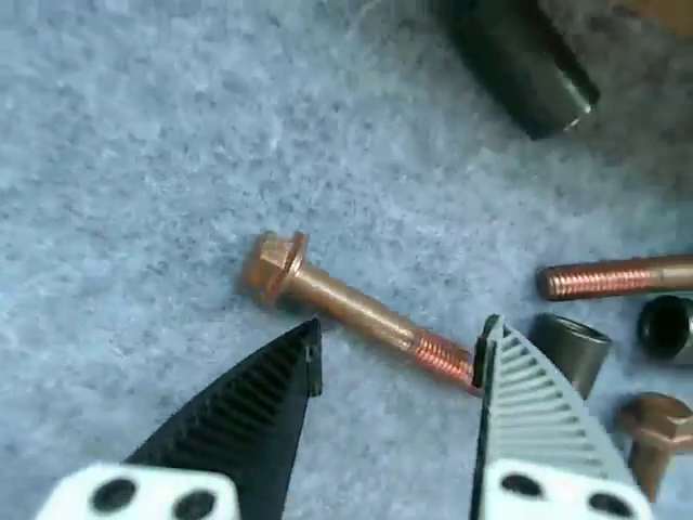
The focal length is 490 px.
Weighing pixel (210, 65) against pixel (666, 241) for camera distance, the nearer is pixel (210, 65).
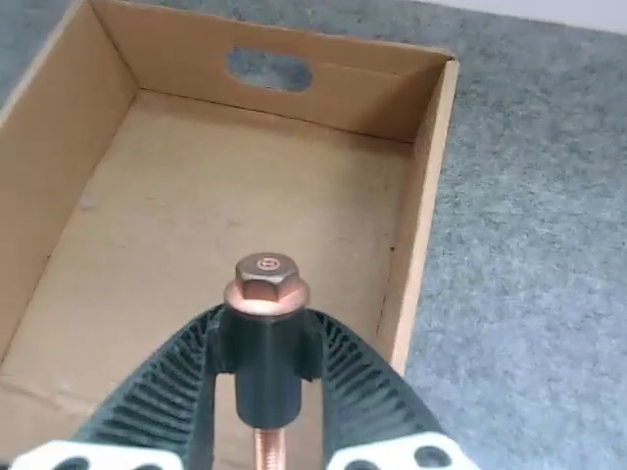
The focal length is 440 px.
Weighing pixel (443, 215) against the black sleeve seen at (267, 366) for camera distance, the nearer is the black sleeve seen at (267, 366).
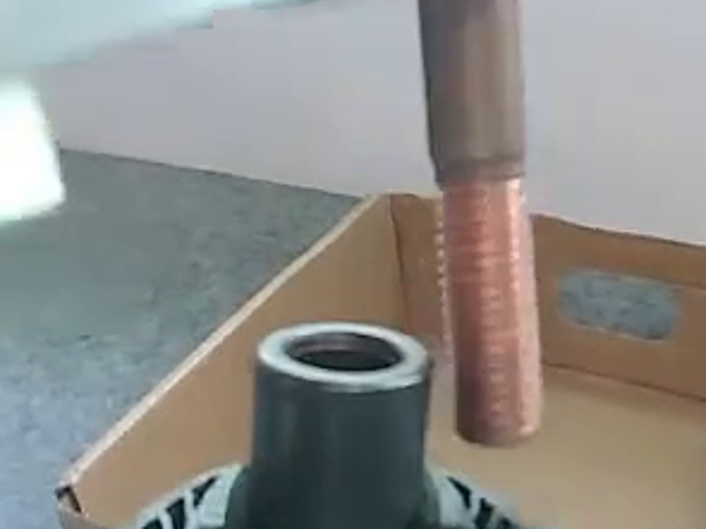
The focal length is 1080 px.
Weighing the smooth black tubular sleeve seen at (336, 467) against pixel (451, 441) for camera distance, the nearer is the smooth black tubular sleeve seen at (336, 467).
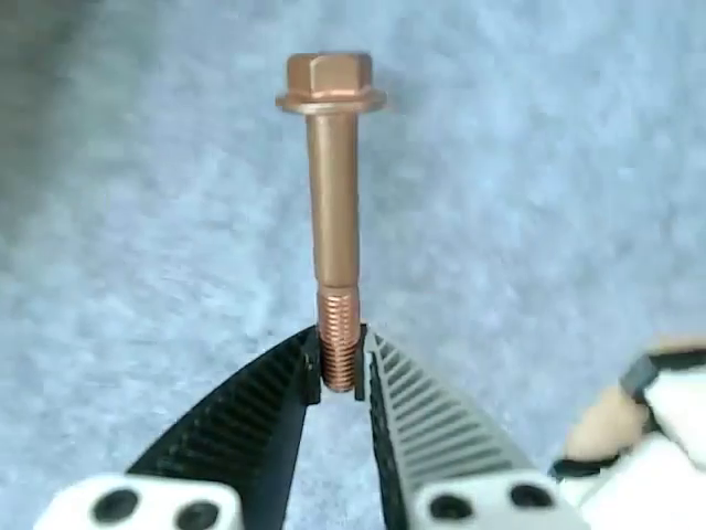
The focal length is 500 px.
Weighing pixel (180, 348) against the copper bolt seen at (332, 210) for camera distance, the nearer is the copper bolt seen at (332, 210).
